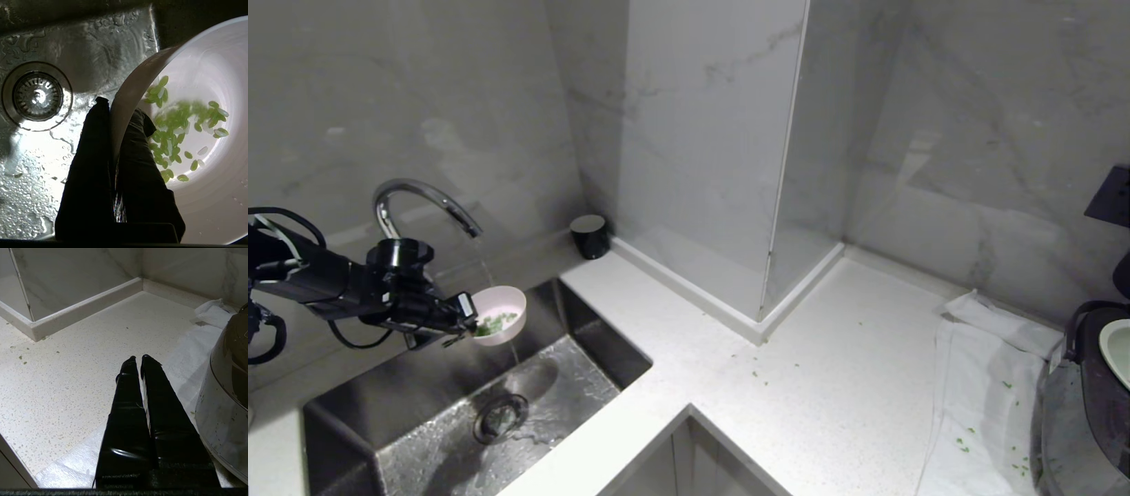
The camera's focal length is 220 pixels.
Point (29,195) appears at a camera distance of 384 mm.
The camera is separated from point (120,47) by 389 mm.
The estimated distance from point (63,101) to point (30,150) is 101 mm.
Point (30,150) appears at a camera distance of 369 mm.
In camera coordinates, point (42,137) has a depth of 373 mm.
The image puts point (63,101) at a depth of 375 mm.
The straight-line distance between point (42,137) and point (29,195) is 113 mm.
